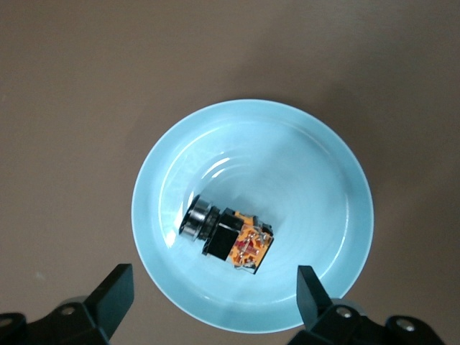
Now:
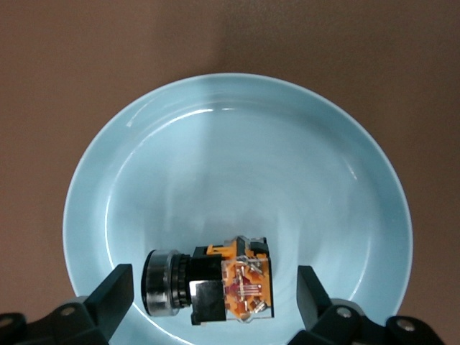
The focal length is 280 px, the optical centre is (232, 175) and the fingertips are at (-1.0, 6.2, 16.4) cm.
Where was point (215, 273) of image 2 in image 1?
[236, 229]
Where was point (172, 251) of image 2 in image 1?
[212, 202]
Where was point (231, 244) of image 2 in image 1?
[249, 218]
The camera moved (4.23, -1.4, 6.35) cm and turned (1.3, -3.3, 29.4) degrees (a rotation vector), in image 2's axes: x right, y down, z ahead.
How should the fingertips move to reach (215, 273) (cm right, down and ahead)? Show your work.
Same point in image 1: (236, 229)
Lens distortion: small
Without the rotation = (236, 229) rotated by (-1.3, 3.3, -29.4) degrees = (279, 223)
Shift in x = 279 - 215 = 64 px
Pixels from centre = 279 - 232 = 47 px
Depth = (focal length × move right - pixels from centre × move ahead) / shift = (280 × 4.23 - 47 × 6.35) / 64 = (1184.4 - 298.45) / 64 = 885.95 / 64 = 13.8 cm
Right of the camera = (x - centre x) × depth / focal length = (215 - 232) × 13.8 / 280 = -0.8 cm
Down from the camera = (y - centre y) × depth / focal length = (273 - 175) × 13.8 / 280 = 4.8 cm
From the fingertips = (right, down, depth) - fingertips = (-0.8, 4.8, 13.8) - (-1.0, 6.2, 16.4) = (0.2, -1.4, -2.6) cm
Between the fingers? maybe
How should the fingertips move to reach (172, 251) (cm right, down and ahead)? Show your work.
Same point in image 1: (212, 202)
Lens distortion: small
Without the rotation = (212, 202) rotated by (-1.3, 3.3, -29.4) degrees = (245, 210)
Shift in x = 245 - 172 = 73 px
Pixels from centre = 245 - 232 = 13 px
Depth = (focal length × move right - pixels from centre × move ahead) / shift = (280 × 4.23 - 13 × 6.35) / 73 = (1184.4 - 82.55) / 73 = 1101.85 / 73 = 15.1 cm
Right of the camera = (x - centre x) × depth / focal length = (172 - 232) × 15.1 / 280 = -3.2 cm
Down from the camera = (y - centre y) × depth / focal length = (251 - 175) × 15.1 / 280 = 4.1 cm
From the fingertips = (right, down, depth) - fingertips = (-3.2, 4.1, 15.1) - (-1.0, 6.2, 16.4) = (-2.2, -2.1, -1.3) cm
Between the fingers? no
